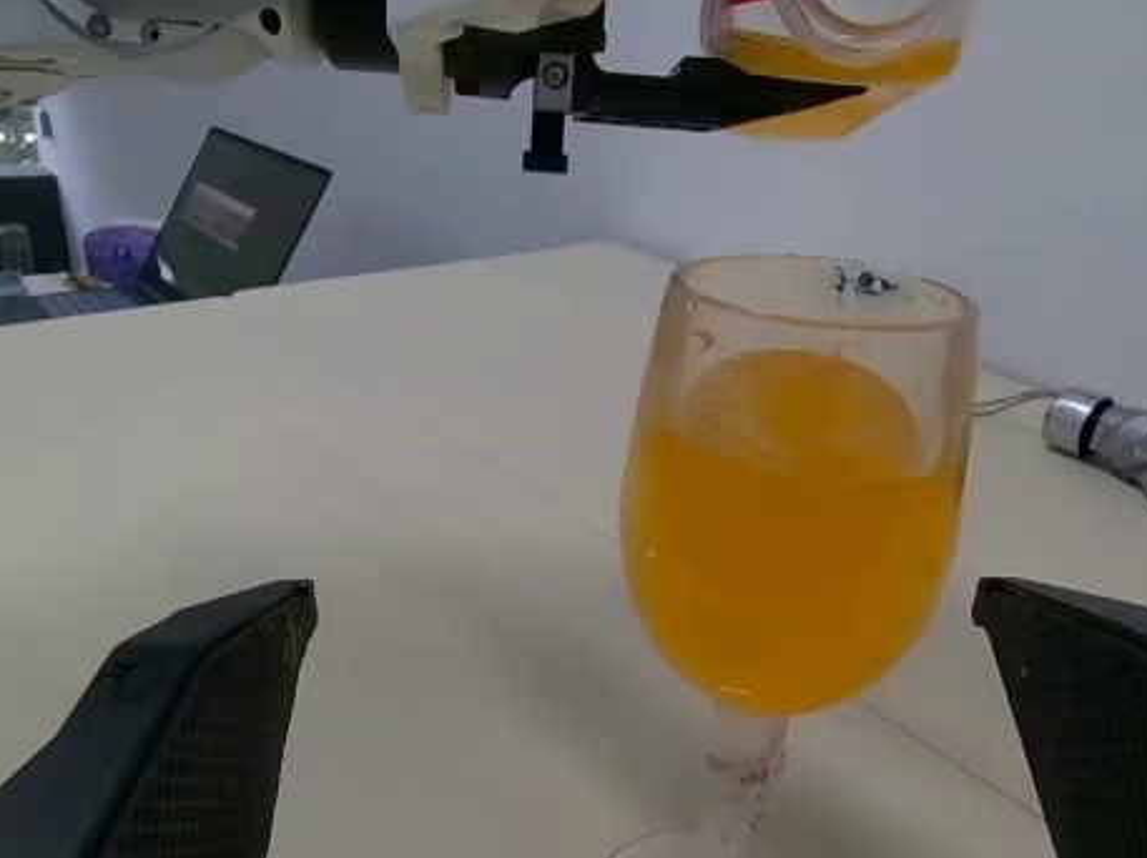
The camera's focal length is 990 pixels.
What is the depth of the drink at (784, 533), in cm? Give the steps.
Real span: about 6.6 cm
Edges: (623, 501), (948, 566)
Span in pixels = sqrt((948 - 623)^2 + (566 - 501)^2) = 331 px
Distance = focal length * real span / span in pixels = 990 * 6.6 / 331 = 19.7 cm
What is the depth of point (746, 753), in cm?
23.7
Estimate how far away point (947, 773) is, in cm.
32.0
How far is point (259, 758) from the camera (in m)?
0.086
